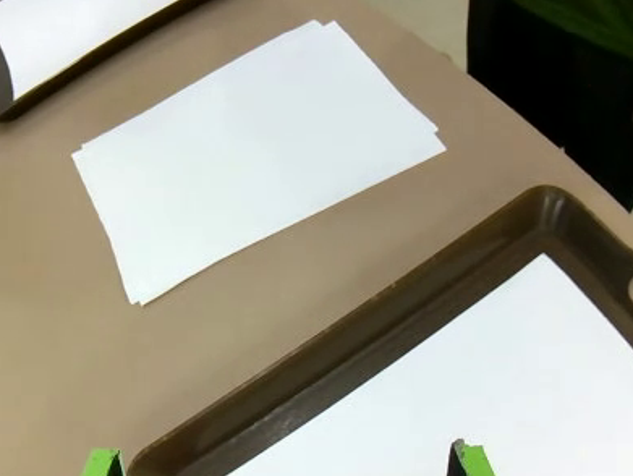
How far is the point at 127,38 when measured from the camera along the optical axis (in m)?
0.635

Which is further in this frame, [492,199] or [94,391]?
[492,199]

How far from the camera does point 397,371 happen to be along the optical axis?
1.275ft

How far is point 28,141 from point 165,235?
24.3 centimetres

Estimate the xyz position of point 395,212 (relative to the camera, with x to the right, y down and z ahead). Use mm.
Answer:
(63, -20, 463)

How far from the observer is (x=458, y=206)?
17.99 inches

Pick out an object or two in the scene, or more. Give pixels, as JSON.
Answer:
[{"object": "sheet", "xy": [491, 444]}]

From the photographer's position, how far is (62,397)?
0.426 m

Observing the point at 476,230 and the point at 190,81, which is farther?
the point at 190,81

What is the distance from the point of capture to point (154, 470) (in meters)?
0.362

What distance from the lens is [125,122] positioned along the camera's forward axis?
0.576m

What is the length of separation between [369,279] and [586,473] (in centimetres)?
21.0

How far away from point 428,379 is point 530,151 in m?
0.221

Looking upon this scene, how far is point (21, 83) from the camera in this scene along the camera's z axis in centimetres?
65.1

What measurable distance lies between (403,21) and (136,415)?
5.642 ft

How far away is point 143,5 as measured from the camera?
2.238ft

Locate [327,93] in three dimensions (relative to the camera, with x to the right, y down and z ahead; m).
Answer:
(0.012, -0.138, 0.547)

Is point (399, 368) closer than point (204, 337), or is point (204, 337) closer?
point (399, 368)
